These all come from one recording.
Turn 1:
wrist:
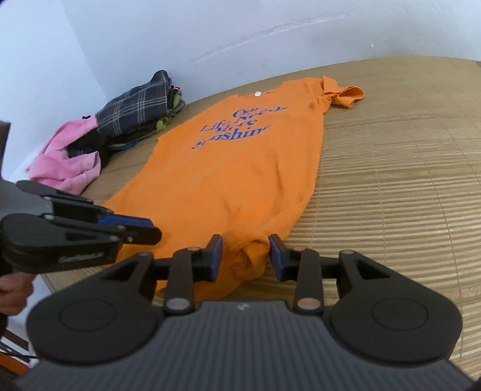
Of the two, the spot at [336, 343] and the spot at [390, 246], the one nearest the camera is the spot at [336, 343].
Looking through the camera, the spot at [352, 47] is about 0.499 m away.
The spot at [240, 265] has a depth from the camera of 0.144 m.
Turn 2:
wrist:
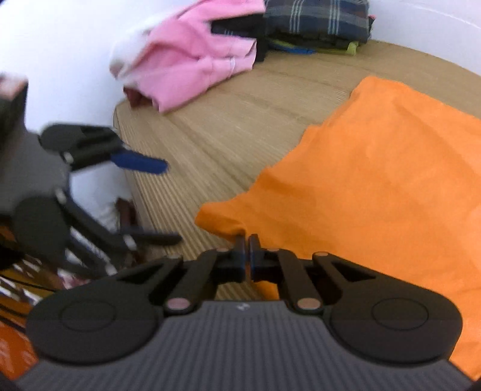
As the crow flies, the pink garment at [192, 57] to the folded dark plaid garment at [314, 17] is 0.333 m.
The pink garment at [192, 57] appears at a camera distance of 0.449 m.
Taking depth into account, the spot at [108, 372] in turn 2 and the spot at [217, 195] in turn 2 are 0.235 m apart.
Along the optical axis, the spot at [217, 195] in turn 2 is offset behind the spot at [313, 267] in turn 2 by 0.174 m.
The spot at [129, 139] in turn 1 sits 0.679 m from the camera.
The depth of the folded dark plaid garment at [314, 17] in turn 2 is 0.405 m.
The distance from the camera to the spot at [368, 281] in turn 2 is 0.065 m.
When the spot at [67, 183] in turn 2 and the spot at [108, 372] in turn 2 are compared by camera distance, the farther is the spot at [67, 183] in turn 2.
